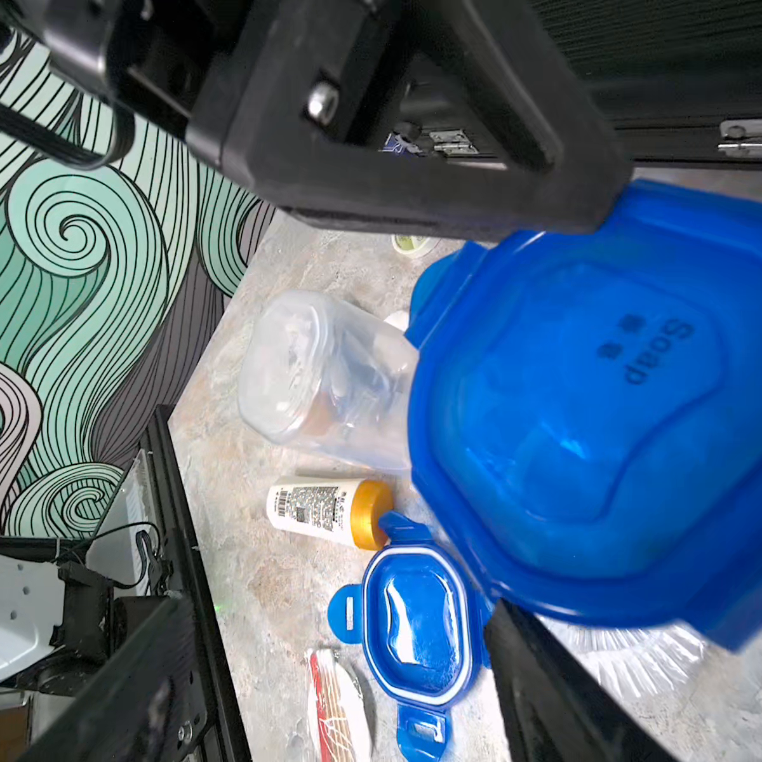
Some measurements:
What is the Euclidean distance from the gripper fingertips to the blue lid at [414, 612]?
19cm.
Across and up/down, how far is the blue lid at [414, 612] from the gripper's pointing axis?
Right by 5cm, down by 15cm.
